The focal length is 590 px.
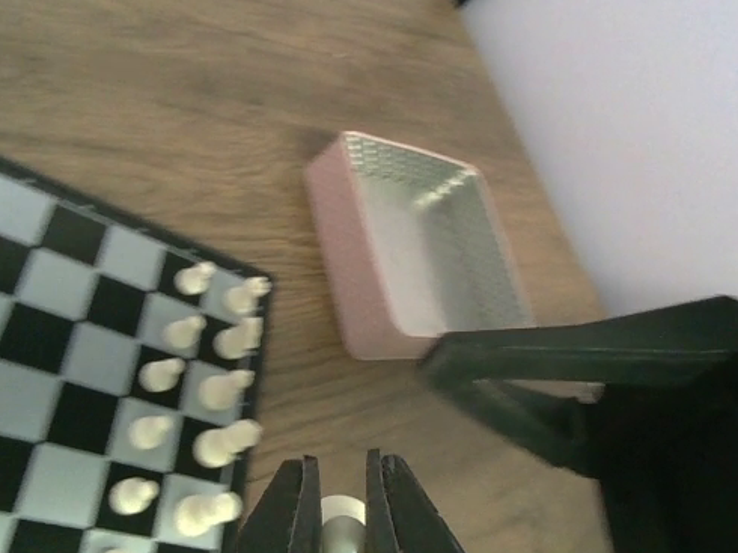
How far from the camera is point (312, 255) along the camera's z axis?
1.467 feet

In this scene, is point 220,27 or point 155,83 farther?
point 220,27

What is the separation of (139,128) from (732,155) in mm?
633

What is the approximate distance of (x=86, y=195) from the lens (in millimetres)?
326

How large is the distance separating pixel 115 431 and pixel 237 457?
0.222ft

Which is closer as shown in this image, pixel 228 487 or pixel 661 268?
pixel 228 487

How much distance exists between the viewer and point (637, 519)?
0.526 feet

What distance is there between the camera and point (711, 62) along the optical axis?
2.246ft

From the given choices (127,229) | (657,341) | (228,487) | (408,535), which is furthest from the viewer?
(127,229)

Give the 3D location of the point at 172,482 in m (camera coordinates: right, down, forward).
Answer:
(-0.099, 0.103, 0.290)

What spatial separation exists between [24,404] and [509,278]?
1.295 ft

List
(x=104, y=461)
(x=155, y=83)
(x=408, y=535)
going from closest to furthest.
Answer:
(x=408, y=535), (x=104, y=461), (x=155, y=83)

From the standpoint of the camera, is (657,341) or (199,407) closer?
(657,341)

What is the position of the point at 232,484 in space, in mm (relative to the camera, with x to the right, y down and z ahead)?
(-73, 111, 311)

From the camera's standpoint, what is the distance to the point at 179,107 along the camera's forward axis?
0.421 meters

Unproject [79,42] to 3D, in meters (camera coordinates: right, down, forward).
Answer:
(-0.196, -0.158, 0.386)

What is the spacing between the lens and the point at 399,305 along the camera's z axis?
1.592ft

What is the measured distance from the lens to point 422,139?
0.627m

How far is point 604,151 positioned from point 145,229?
0.626m

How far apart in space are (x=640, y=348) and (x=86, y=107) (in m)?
0.360

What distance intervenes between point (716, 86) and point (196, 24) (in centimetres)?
57.5

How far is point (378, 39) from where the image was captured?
657 mm

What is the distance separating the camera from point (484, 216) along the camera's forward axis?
55.7 centimetres
